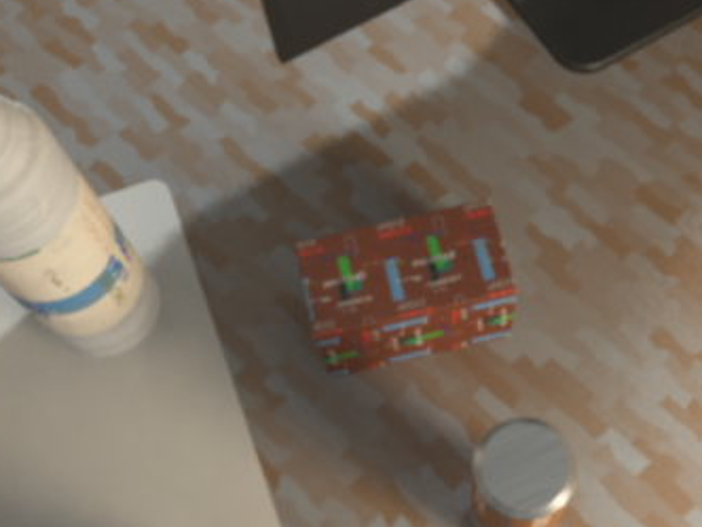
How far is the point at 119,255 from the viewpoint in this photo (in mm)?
595

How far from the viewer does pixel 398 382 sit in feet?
2.059

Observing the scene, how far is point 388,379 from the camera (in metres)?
0.629

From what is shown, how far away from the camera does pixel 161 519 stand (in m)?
0.604

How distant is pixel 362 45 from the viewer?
2.464 feet

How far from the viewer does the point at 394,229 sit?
0.592 m

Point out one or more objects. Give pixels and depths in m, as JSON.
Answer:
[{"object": "box", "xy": [407, 288], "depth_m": 0.573}]

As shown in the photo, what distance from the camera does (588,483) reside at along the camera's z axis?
583mm
